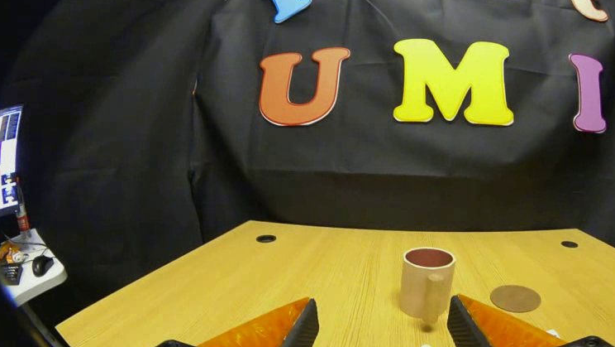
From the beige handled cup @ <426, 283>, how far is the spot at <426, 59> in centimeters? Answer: 66.6 centimetres.
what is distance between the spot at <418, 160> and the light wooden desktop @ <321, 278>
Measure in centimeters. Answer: 43.3 centimetres.
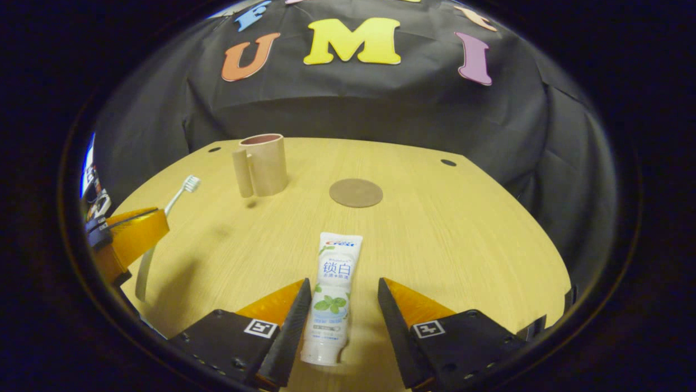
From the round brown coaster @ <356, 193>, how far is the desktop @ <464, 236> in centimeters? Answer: 20.2 centimetres.
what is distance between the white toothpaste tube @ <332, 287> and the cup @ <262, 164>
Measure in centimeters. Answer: 23.3 centimetres.
